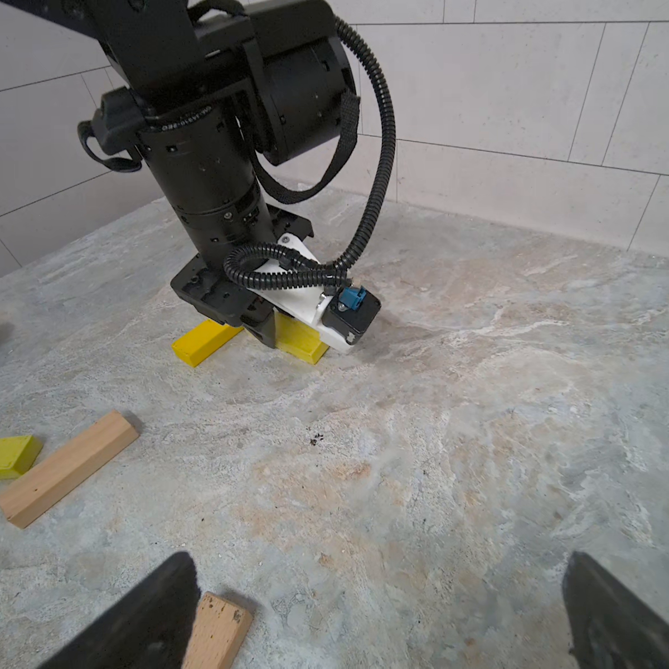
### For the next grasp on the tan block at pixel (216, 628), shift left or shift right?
My answer: left.

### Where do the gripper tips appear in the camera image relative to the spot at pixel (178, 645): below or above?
In the camera image, the gripper tips are above the spot at pixel (178, 645).

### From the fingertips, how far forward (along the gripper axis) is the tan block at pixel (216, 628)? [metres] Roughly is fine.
0.06 metres along the approach axis.

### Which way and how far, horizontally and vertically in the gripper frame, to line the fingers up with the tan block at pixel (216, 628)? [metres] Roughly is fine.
Move 0.09 metres left and 0.13 metres down.

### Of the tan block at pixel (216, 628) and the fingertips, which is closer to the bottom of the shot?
The tan block at pixel (216, 628) is nearer the bottom of the shot than the fingertips.

